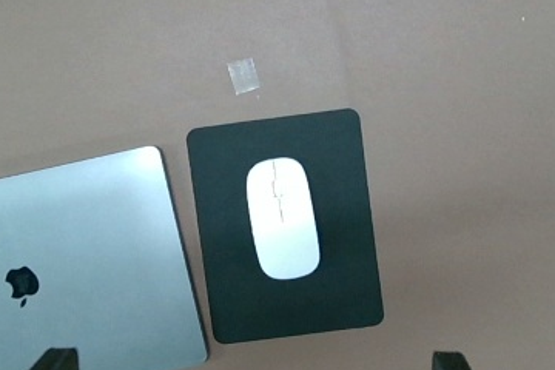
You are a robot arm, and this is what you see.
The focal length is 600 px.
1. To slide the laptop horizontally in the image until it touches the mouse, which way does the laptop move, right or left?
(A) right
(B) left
(A)
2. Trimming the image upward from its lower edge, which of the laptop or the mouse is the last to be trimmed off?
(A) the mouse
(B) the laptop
(A)
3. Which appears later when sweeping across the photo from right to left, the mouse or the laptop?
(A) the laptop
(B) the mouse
(A)
